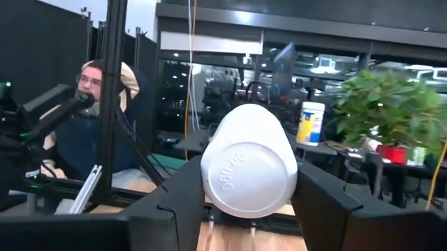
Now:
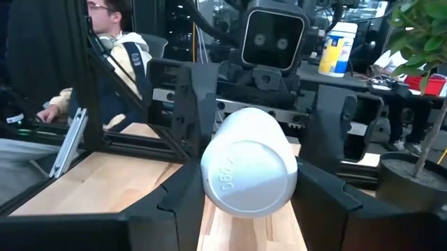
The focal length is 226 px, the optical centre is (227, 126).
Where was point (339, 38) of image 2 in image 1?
[311, 114]
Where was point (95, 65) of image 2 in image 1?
[116, 131]
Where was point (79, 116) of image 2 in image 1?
[94, 171]
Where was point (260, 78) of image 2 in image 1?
hidden
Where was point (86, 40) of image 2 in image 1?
[114, 114]
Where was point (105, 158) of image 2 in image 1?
[110, 211]
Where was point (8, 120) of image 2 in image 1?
[26, 174]
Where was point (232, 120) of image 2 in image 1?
moved
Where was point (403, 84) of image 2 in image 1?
[374, 153]
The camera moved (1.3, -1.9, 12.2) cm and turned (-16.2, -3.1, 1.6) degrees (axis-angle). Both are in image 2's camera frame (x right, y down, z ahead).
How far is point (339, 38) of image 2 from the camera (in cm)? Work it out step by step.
Same point in image 1: (311, 114)
Lens distortion: small
Without the rotation = (311, 114) rotated by (16.2, 3.1, -1.6) degrees = (330, 43)
Shift in x = 330 - 339 = -9 px, too small to triangulate
Depth ≈ 89.6 cm
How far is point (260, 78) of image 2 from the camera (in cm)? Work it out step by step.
Same point in image 1: hidden, so can't triangulate
Depth ≈ 18.6 cm
